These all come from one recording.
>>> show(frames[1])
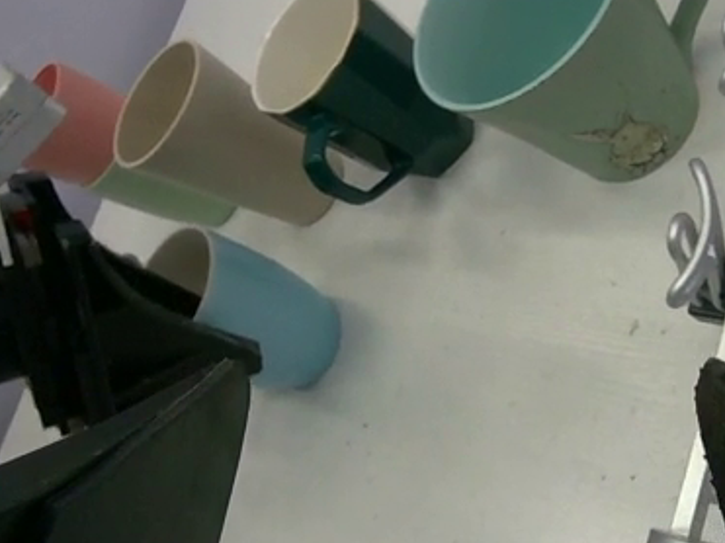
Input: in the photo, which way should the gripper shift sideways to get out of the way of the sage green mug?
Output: left
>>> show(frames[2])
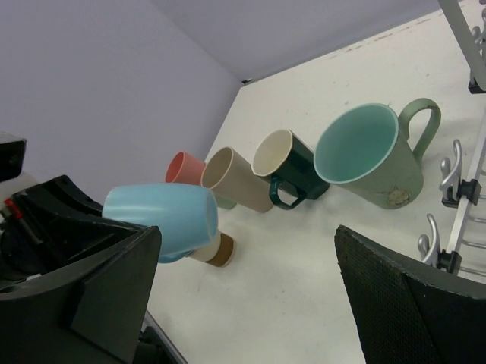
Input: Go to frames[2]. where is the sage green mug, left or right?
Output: right
